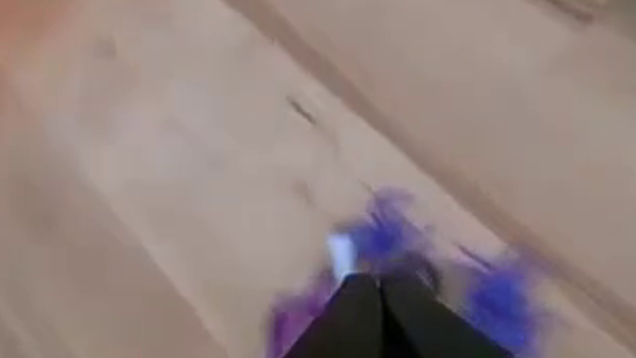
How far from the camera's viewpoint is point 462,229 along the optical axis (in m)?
0.205

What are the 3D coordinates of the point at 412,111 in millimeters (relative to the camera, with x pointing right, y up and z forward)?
(31, 22, 223)

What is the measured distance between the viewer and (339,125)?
0.232 meters

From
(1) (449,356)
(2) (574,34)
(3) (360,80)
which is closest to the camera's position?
(1) (449,356)

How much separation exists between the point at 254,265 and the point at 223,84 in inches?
2.83

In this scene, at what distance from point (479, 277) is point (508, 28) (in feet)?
0.268

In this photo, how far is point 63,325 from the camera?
0.252 m

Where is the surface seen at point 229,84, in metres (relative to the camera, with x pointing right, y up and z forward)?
(-0.033, 0.036, 0.255)

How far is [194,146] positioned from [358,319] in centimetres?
17.8

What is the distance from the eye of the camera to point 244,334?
223mm

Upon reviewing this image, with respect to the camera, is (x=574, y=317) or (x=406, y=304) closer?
(x=406, y=304)

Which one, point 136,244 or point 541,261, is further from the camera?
point 136,244

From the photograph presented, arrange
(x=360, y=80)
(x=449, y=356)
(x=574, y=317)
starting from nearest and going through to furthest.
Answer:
(x=449, y=356)
(x=574, y=317)
(x=360, y=80)

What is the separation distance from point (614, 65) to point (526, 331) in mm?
84

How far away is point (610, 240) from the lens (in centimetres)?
18.8

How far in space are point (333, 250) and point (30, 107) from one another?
6.26 inches

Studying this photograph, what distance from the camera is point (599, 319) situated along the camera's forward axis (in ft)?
0.602

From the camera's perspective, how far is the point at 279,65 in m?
0.248

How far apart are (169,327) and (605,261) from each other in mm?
143

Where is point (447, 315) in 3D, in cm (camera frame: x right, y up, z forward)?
(1.7, -1.8, 8.7)

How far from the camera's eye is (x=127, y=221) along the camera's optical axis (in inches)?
10.03

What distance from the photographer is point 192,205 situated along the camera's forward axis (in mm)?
246

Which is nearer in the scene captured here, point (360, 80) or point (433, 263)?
point (433, 263)
